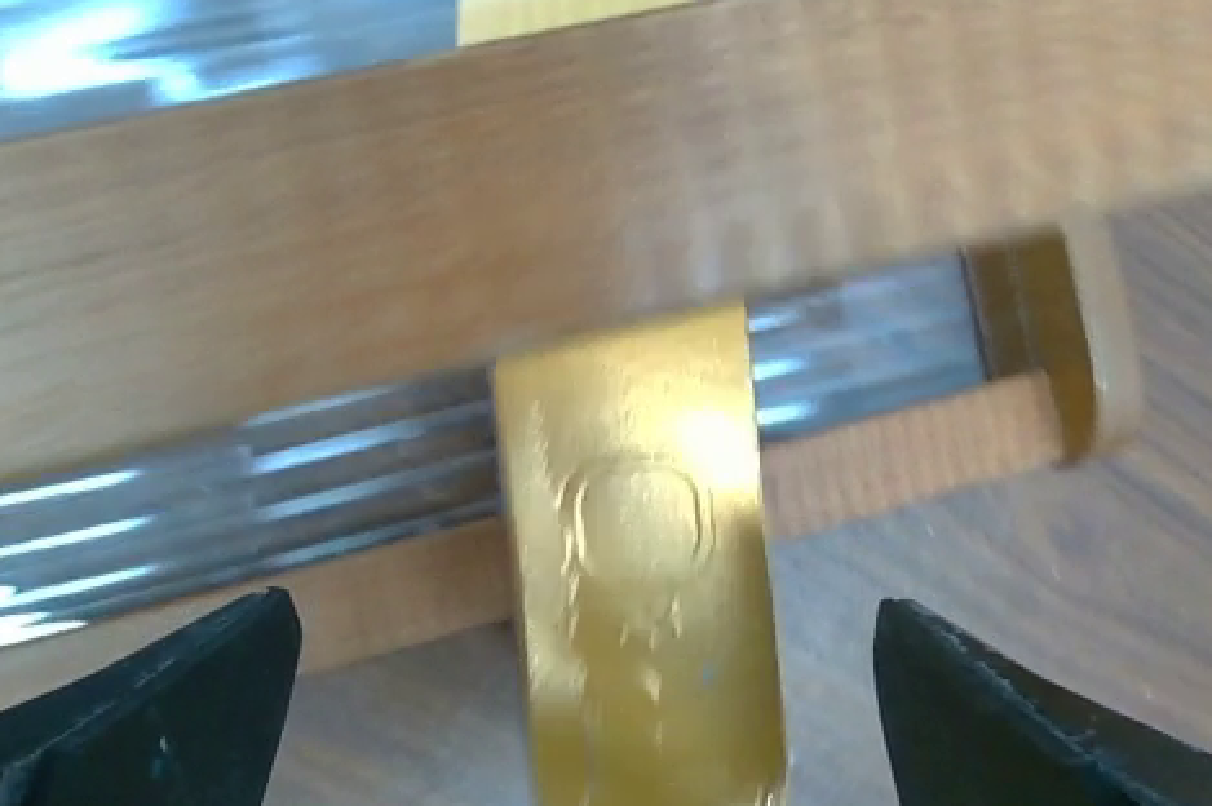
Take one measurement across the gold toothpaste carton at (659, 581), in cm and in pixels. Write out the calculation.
Real size: about 3.7 cm
Opposite edges: (521, 595), (765, 572)
Apparent size = sqrt((765 - 521)^2 + (595 - 572)^2) = 245 px
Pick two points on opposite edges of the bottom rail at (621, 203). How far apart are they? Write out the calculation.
Real size: about 1.8 cm
Opposite edges: (579, 30), (647, 311)
Apparent size = sqrt((647 - 579)^2 + (311 - 30)^2) = 289 px
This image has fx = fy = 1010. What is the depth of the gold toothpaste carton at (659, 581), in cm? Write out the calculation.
Distance = focal length * real size / apparent size = 1010 * 3.7 / 245 = 15.3 cm
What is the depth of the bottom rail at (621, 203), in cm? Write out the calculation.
Distance = focal length * real size / apparent size = 1010 * 1.8 / 289 = 6.3 cm
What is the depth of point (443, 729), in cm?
22.1
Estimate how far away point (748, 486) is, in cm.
15.5
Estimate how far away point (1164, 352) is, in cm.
24.5
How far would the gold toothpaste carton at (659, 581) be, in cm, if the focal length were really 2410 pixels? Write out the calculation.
Distance = focal length * real size / apparent size = 2410 * 3.7 / 245 = 36.4 cm
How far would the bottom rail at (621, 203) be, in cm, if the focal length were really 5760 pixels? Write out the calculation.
Distance = focal length * real size / apparent size = 5760 * 1.8 / 289 = 35.9 cm
